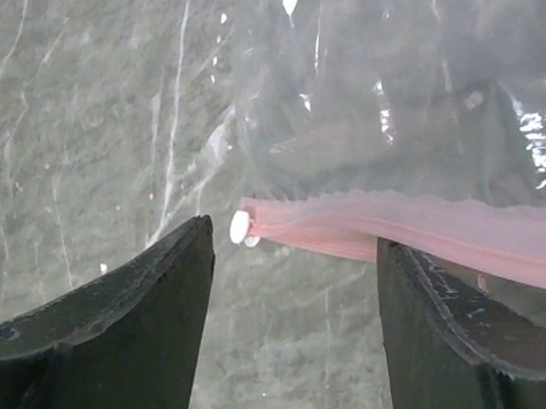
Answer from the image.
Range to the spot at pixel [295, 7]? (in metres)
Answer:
About 0.258 m
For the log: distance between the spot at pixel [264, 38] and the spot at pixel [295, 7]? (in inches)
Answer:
About 0.8 in
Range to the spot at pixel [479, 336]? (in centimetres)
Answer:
About 7.6 cm
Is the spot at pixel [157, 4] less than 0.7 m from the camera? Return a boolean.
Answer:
True
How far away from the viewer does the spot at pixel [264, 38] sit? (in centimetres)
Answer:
About 26.6 cm
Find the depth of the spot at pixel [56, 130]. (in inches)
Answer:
About 13.1 in
